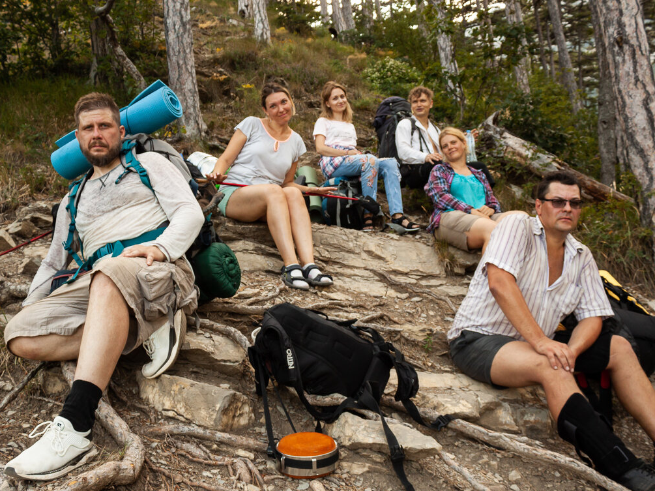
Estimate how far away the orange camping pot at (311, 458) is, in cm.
268.0
